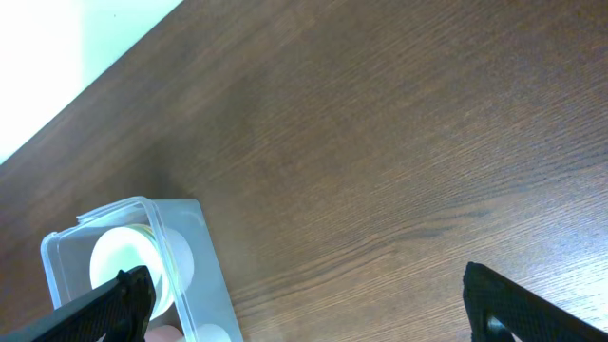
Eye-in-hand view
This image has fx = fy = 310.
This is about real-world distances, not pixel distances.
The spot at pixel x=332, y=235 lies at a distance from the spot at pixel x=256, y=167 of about 12 cm.
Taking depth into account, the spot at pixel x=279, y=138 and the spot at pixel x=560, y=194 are 29 cm apart.
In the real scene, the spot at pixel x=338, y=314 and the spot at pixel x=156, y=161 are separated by 32 cm, point to point.
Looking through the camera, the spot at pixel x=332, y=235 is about 36 cm away.
